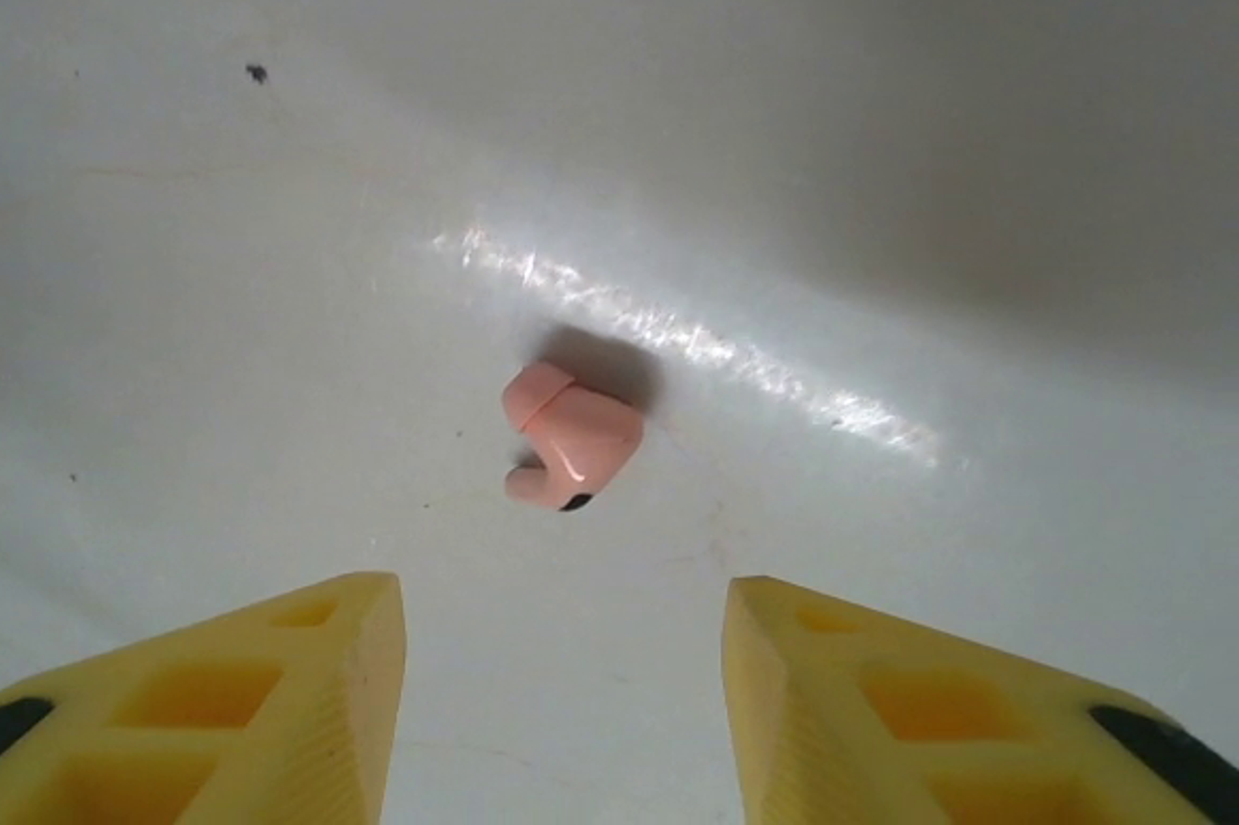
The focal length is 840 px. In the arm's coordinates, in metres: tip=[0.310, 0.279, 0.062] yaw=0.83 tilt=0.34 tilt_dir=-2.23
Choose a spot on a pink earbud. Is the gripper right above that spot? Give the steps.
Pink earbud: at (583, 431)
Going straight down, the gripper lands at: (658, 402)
Error right in the image ~ -0.009 m
Error up in the image ~ 0.000 m
Image right, in the arm's axes = (cos(yaw), sin(yaw)) = (cos(0.83), sin(0.83)) = (0.675, 0.738)
Image up, in the arm's axes = (-sin(yaw), cos(yaw)) = (-0.738, 0.675)
Move = error right * image right + error up * image up = -0.009 * (0.675, 0.738) + 0.000 * (-0.738, 0.675) = (-0.006, -0.007) m
Goal = tip + move = (0.310, 0.279) + (-0.006, -0.007) = (0.304, 0.272) m
Length of the move = sqrt((-0.006)**2 + (-0.007)**2) = 0.009 m
Lined up (within 0.02 m)? 0.009 < 0.02, so yes
